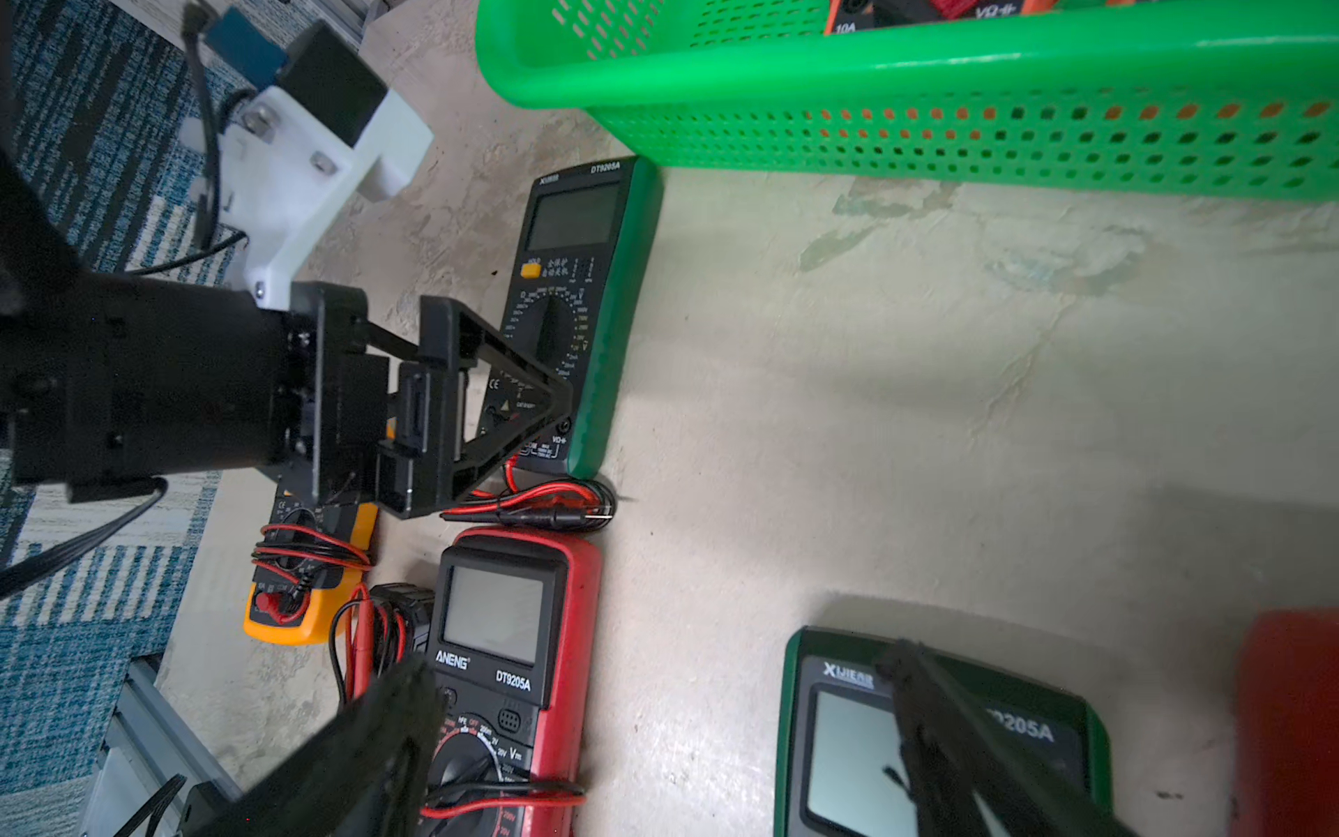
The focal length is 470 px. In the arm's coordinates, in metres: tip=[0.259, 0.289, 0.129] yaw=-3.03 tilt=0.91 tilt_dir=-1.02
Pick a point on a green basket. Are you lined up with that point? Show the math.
Green basket: at (1178, 62)
Where the gripper would land if it went straight down: (782, 643)
Offset right in the image ~ 0.109 m
Offset up in the image ~ 0.112 m
Image right, in the arm's axes = (cos(yaw), sin(yaw)) = (cos(-3.03), sin(-3.03)) = (-0.994, -0.111)
Image up, in the arm's axes = (-sin(yaw), cos(yaw)) = (0.111, -0.994)
Move = offset right * image right + offset up * image up = 0.109 * (-0.994, -0.111) + 0.112 * (0.111, -0.994) = (-0.096, -0.123) m
Goal = tip + move = (0.259, 0.289) + (-0.096, -0.123) = (0.163, 0.166) m
Distance to move = sqrt((-0.096)**2 + (-0.123)**2) = 0.156 m
Lined up (within 0.02 m)? 0.156 >= 0.02, so no
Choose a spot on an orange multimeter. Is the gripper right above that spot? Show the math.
Orange multimeter: at (309, 559)
Where the gripper would land if it went straight down: (782, 643)
Offset right in the image ~ -0.297 m
Offset up in the image ~ 0.031 m
Image right, in the arm's axes = (cos(yaw), sin(yaw)) = (cos(-3.03), sin(-3.03)) = (-0.994, -0.111)
Image up, in the arm's axes = (-sin(yaw), cos(yaw)) = (0.111, -0.994)
Move = offset right * image right + offset up * image up = -0.297 * (-0.994, -0.111) + 0.031 * (0.111, -0.994) = (0.299, 0.002) m
Goal = tip + move = (0.259, 0.289) + (0.299, 0.002) = (0.558, 0.291) m
Distance to move = sqrt(0.299**2 + 0.002**2) = 0.299 m
Lined up (within 0.02 m)? 0.299 >= 0.02, so no
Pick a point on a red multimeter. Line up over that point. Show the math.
Red multimeter: at (518, 579)
Where the gripper would land if it went straight down: (782, 643)
Offset right in the image ~ -0.123 m
Offset up in the image ~ 0.020 m
Image right, in the arm's axes = (cos(yaw), sin(yaw)) = (cos(-3.03), sin(-3.03)) = (-0.994, -0.111)
Image up, in the arm's axes = (-sin(yaw), cos(yaw)) = (0.111, -0.994)
Move = offset right * image right + offset up * image up = -0.123 * (-0.994, -0.111) + 0.020 * (0.111, -0.994) = (0.124, -0.006) m
Goal = tip + move = (0.259, 0.289) + (0.124, -0.006) = (0.383, 0.283) m
Distance to move = sqrt(0.124**2 + (-0.006)**2) = 0.124 m
Already lined up (within 0.02 m)? 0.124 >= 0.02, so no
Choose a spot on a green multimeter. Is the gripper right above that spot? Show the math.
Green multimeter: at (839, 739)
Where the gripper would land if it went straight down: (782, 643)
Offset right in the image ~ 0.017 m
Offset up in the image ~ -0.025 m
Image right, in the arm's axes = (cos(yaw), sin(yaw)) = (cos(-3.03), sin(-3.03)) = (-0.994, -0.111)
Image up, in the arm's axes = (-sin(yaw), cos(yaw)) = (0.111, -0.994)
Move = offset right * image right + offset up * image up = 0.017 * (-0.994, -0.111) + (-0.025) * (0.111, -0.994) = (-0.020, 0.023) m
Goal = tip + move = (0.259, 0.289) + (-0.020, 0.023) = (0.239, 0.312) m
Distance to move = sqrt((-0.020)**2 + 0.023**2) = 0.030 m
Lined up (within 0.02 m)? 0.030 >= 0.02, so no
